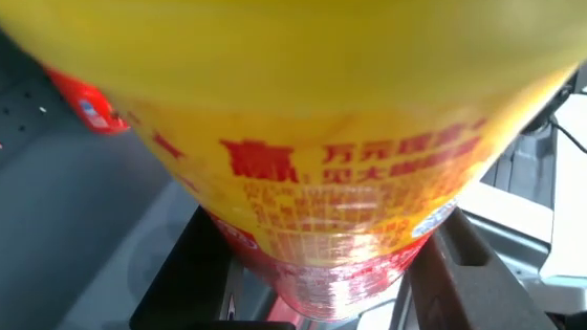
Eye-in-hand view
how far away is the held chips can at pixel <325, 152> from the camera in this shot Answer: 4.0 cm.
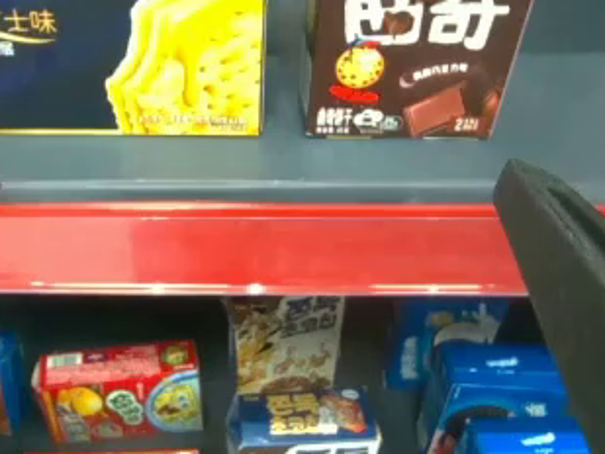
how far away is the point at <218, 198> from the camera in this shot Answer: 28.1 cm.
